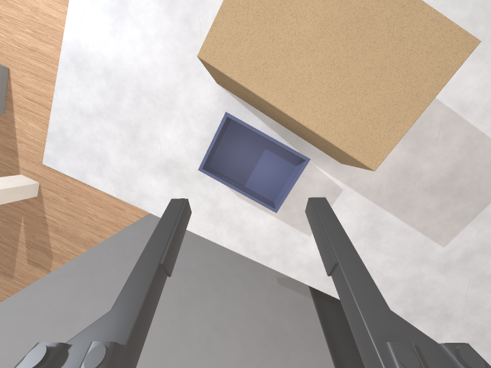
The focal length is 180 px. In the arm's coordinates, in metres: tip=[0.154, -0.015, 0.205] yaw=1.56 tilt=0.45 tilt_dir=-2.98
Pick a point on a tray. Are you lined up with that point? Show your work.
Tray: pixel (252, 163)
Where the gripper would land: (258, 164)
Gap right in the picture ≈ -0.009 m
Gap up in the picture ≈ 0.002 m
Picture right, in the arm's axes = (cos(yaw), sin(yaw)) = (cos(1.56), sin(1.56)) = (0.011, 1.000)
Picture up, in the arm's axes = (-sin(yaw), cos(yaw)) = (-1.000, 0.011)
Move = gap right × picture right + gap up × picture up = -0.009 × (0.011, 1.000) + 0.002 × (-1.000, 0.011) = (-0.002, -0.009) m
Target = tip + move = (0.154, -0.015) + (-0.002, -0.009) = (0.152, -0.024) m
Length of the move = √((-0.002)² + (-0.009)²) = 0.009 m
Lined up (within 0.02 m)? 0.009 < 0.02, so yes
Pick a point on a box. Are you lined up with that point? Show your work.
Box: pixel (337, 67)
Where the gripper would land: (258, 164)
Gap right in the picture ≈ 0.084 m
Gap up in the picture ≈ 0.109 m
Picture right, in the arm's axes = (cos(yaw), sin(yaw)) = (cos(1.56), sin(1.56)) = (0.011, 1.000)
Picture up, in the arm's axes = (-sin(yaw), cos(yaw)) = (-1.000, 0.011)
Move = gap right × picture right + gap up × picture up = 0.084 × (0.011, 1.000) + 0.109 × (-1.000, 0.011) = (-0.108, 0.085) m
Target = tip + move = (0.154, -0.015) + (-0.108, 0.085) = (0.046, 0.070) m
Length of the move = √((-0.108)² + 0.085²) = 0.137 m
Lined up (within 0.02 m)? 0.137 ≥ 0.02, so no
